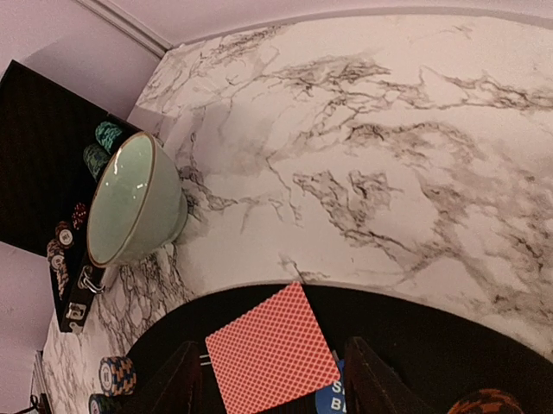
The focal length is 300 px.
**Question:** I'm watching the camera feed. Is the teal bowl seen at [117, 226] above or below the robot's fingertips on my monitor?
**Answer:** above

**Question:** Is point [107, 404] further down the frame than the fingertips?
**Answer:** yes

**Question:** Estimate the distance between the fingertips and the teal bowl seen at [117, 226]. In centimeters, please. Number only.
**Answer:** 22.8

